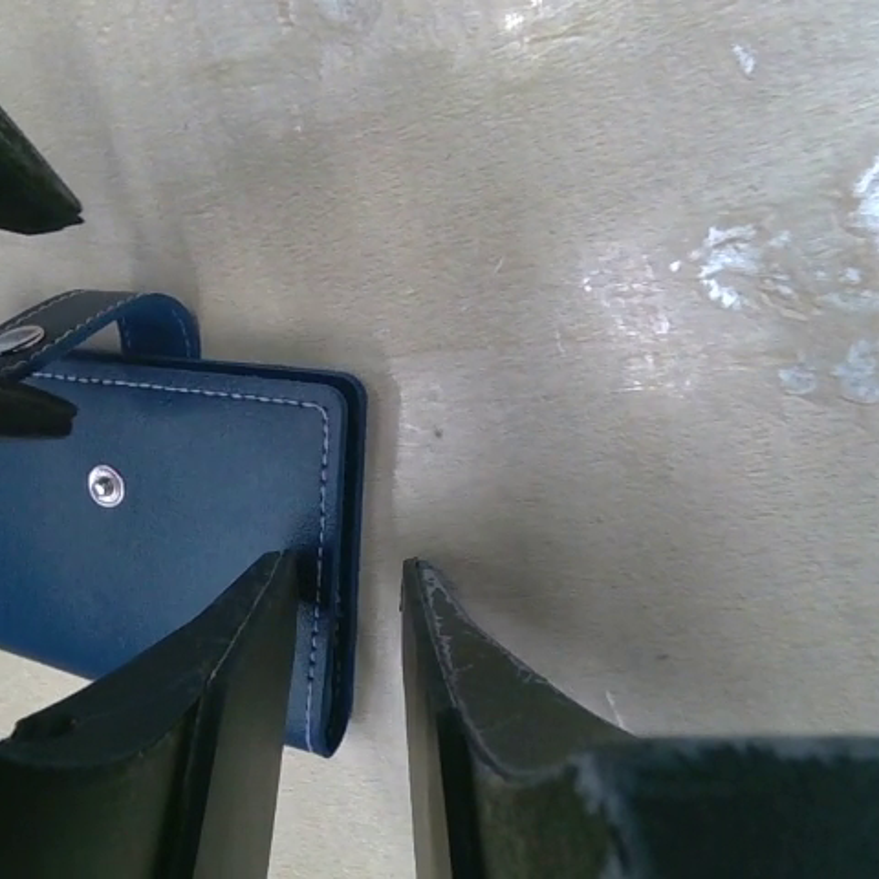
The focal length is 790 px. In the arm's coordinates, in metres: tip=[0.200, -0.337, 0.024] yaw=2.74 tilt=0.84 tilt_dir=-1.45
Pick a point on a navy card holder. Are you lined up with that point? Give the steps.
Navy card holder: at (99, 526)
Spot straight below the gripper: (348, 574)
Error right in the picture ≈ -0.054 m
Error up in the picture ≈ 0.005 m
Picture right, in the arm's axes = (cos(yaw), sin(yaw)) = (cos(2.74), sin(2.74)) = (-0.920, 0.391)
Picture up, in the arm's axes = (-sin(yaw), cos(yaw)) = (-0.391, -0.920)
Move = error right × picture right + error up × picture up = -0.054 × (-0.920, 0.391) + 0.005 × (-0.391, -0.920) = (0.048, -0.026) m
New position = tip + move = (0.200, -0.337) + (0.048, -0.026) = (0.248, -0.363) m
Length of the move = √(0.048² + (-0.026)²) = 0.055 m
Lined up (within 0.02 m)? 0.055 ≥ 0.02, so no
